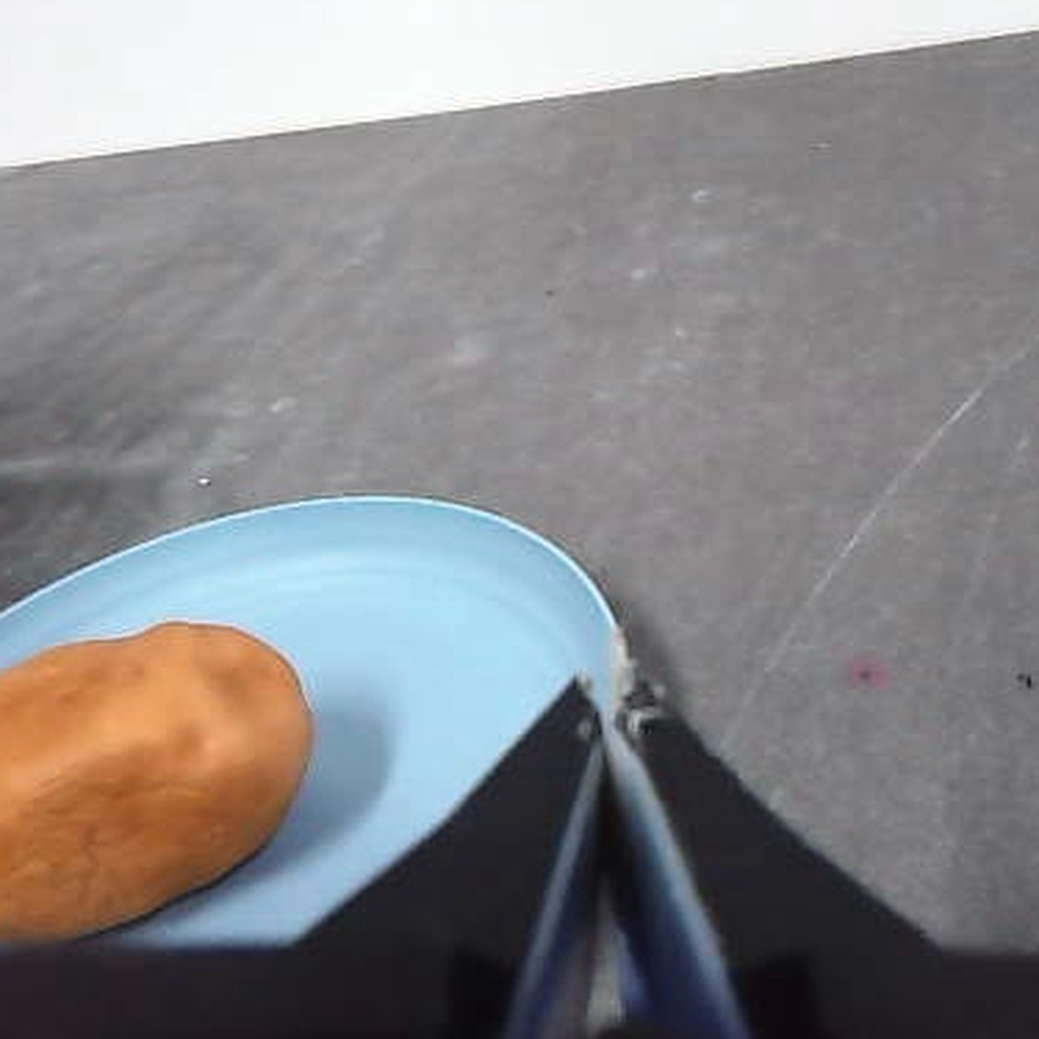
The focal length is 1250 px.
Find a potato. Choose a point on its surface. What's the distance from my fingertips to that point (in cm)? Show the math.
Where the fingertips would meet: at (608, 705), depth ≈ 13.4 cm
Potato: at (92, 779), depth ≈ 24.9 cm
Forward = object depth - fingertip depth = 24.9 - 13.4 = 11.5 cm
Right of the fingertips ≈ -10.2 cm
Down from the fingertips ≈ 3.7 cm
Straight-line distance = √(forward² + right² + down²) = √(11.5² + (-10.2)² + 3.7²) = 15.8 cm
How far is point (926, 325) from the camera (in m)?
0.447
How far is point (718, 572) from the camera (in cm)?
35.1
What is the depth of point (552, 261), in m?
0.557
